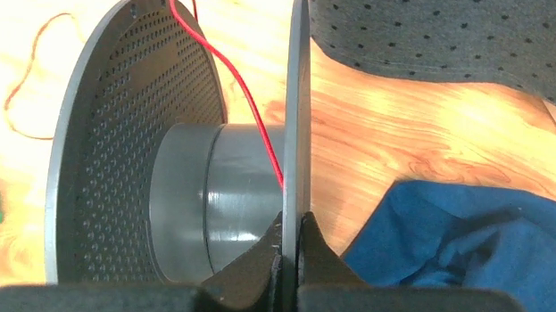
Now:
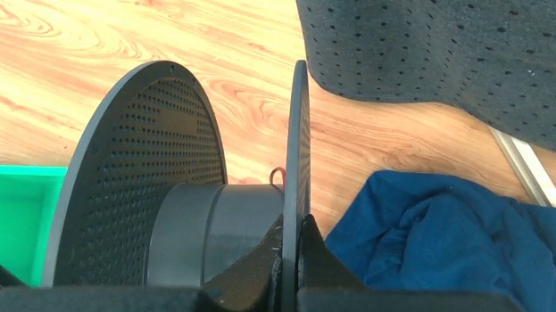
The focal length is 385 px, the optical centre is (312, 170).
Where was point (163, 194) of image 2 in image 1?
moved
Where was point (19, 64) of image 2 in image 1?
out of view
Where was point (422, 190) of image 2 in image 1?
[475, 211]
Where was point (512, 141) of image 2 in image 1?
out of view
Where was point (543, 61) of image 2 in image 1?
out of view
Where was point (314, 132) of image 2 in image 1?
[310, 122]
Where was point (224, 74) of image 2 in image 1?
hidden
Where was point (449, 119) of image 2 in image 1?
[500, 112]
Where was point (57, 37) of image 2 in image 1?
out of view
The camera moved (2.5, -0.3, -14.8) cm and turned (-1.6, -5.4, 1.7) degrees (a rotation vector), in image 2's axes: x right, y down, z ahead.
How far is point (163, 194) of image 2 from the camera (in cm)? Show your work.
In image 1: it moved, so can't triangulate
Depth ≈ 16.6 cm
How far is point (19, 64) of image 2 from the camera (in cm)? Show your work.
In image 1: out of view, so can't triangulate
Depth ≈ 56.2 cm
